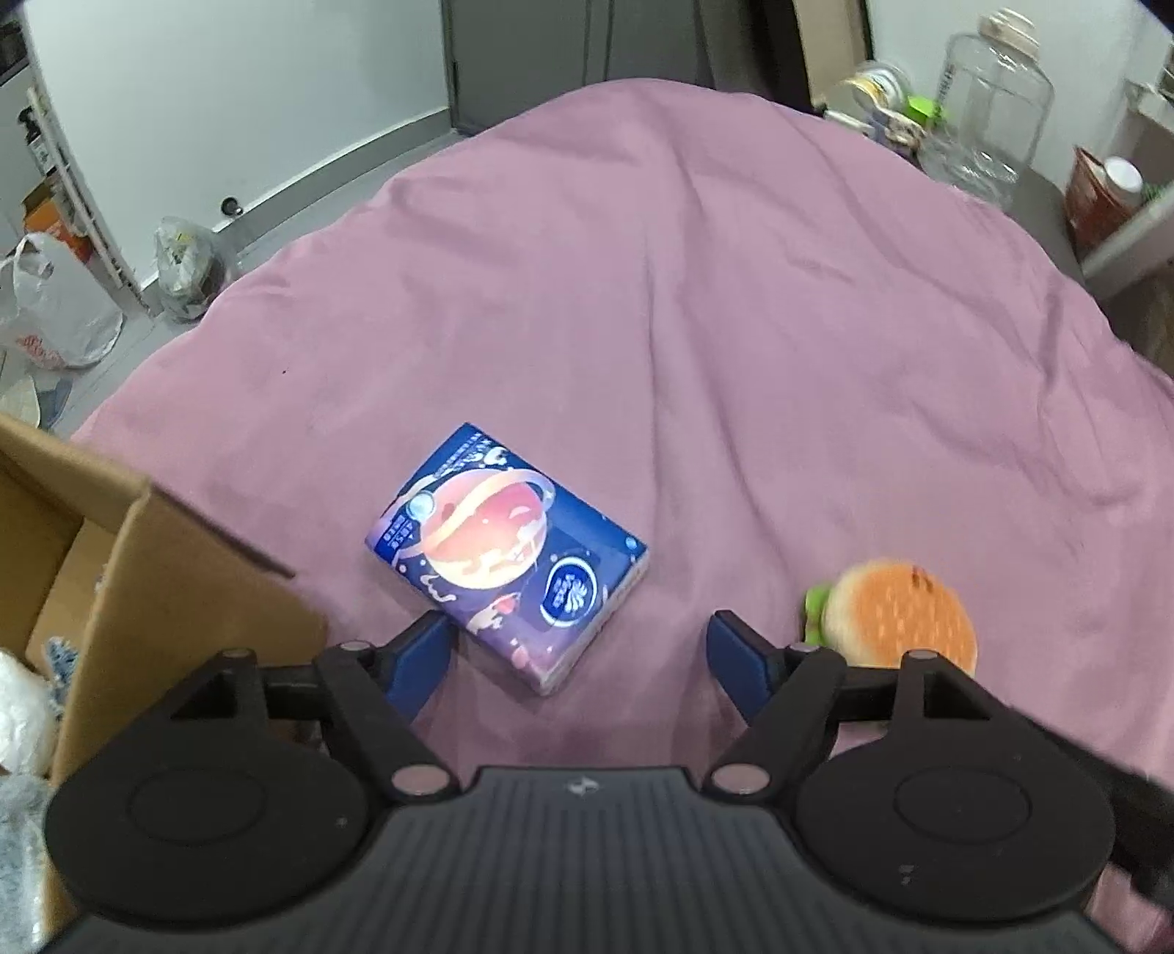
For the burger plush seen at 882,610 to end up at the tissue pack seen at 499,544, does it shift right or left? Return JSON. Answer: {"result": "left"}
Considering only width, is the tissue pack seen at 499,544 too wide to pass between fingers opened to 90 mm? Return JSON. Answer: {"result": false}
Getting the cardboard box seen at 202,581 to the tissue pack seen at 499,544 means moving it which way on screen, right or left? Return JSON. Answer: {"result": "right"}
From the camera's point of view, does the burger plush seen at 882,610 need to move closer or farther to get to the cardboard box seen at 202,581? Return JSON. Answer: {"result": "closer"}
